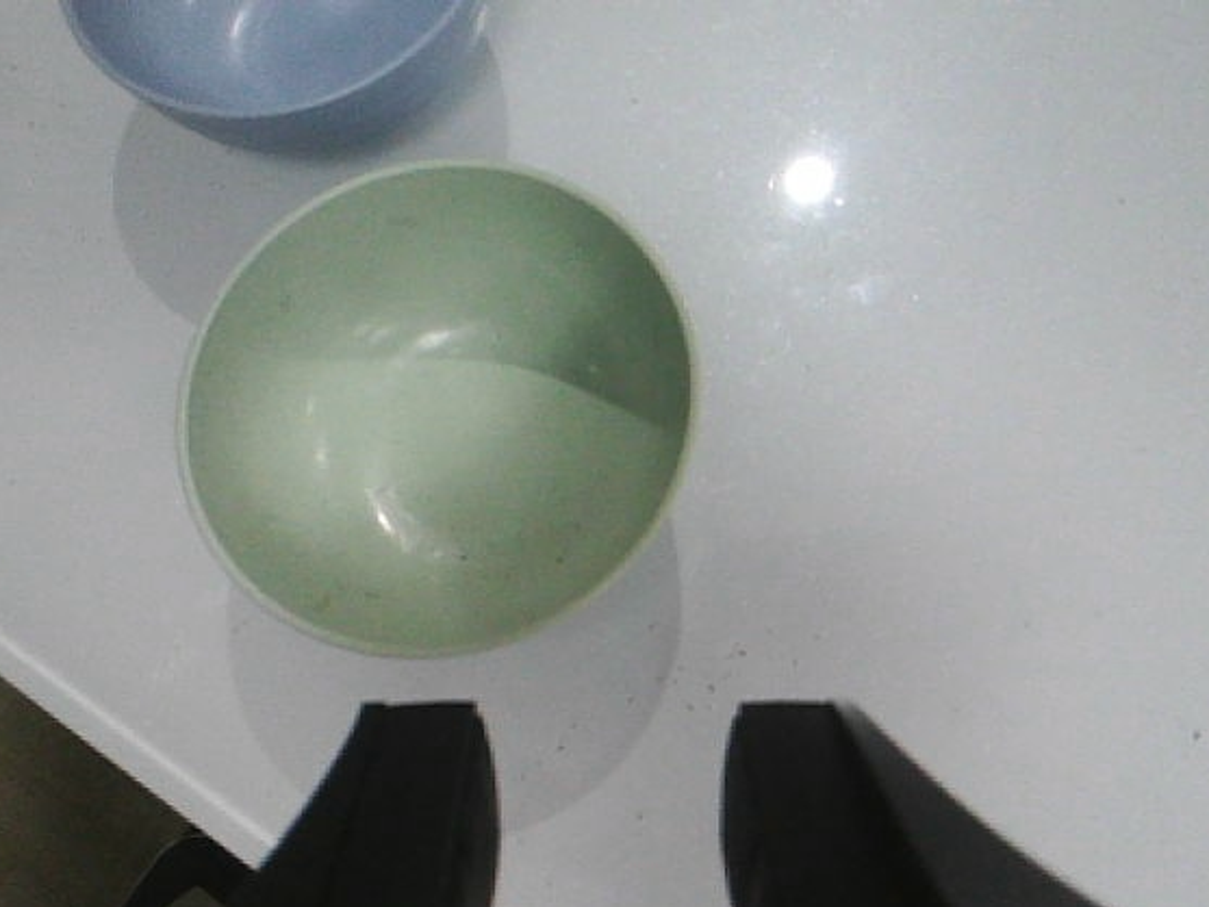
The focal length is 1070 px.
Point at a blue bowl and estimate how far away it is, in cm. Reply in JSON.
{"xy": [259, 74], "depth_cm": 37.6}
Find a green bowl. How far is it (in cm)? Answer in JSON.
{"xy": [439, 395], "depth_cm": 31.7}
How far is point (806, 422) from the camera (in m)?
0.320
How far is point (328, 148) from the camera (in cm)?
33.3
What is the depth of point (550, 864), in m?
0.295
